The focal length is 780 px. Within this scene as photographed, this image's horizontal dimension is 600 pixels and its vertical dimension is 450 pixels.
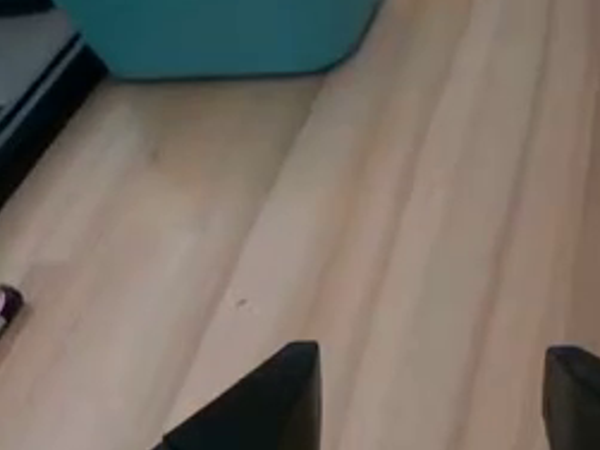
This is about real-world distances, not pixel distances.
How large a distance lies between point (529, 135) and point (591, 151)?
0.081 feet

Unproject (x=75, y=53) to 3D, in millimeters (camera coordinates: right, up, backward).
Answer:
(-111, 85, -395)

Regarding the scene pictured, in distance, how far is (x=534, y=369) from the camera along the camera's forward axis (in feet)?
0.695

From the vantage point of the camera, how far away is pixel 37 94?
379 millimetres

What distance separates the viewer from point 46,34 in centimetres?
250.5

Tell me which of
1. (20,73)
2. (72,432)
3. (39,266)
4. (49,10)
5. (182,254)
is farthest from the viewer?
(49,10)

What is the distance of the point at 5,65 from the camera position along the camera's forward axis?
2.427 metres

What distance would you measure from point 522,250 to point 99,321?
150 millimetres

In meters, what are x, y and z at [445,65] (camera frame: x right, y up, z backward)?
(0.062, 0.067, -0.324)

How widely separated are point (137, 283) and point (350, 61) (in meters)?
0.139

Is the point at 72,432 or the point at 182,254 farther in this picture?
the point at 182,254

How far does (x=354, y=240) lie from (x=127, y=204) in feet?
0.352

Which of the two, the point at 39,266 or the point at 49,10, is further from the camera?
the point at 49,10

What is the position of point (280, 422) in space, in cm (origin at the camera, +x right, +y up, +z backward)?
(-0.2, -2.0, -7.9)

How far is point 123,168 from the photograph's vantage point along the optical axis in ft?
1.135

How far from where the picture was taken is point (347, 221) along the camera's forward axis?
0.278m

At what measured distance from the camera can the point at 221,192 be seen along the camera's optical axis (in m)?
0.313

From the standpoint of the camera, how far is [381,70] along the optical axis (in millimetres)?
337

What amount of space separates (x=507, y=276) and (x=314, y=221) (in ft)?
0.253

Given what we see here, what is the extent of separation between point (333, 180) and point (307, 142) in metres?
0.029

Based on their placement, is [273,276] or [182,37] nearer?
[273,276]

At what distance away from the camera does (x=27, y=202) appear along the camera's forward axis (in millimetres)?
351

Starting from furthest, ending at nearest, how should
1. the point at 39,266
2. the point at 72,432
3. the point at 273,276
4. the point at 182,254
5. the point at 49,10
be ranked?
the point at 49,10 → the point at 39,266 → the point at 182,254 → the point at 273,276 → the point at 72,432
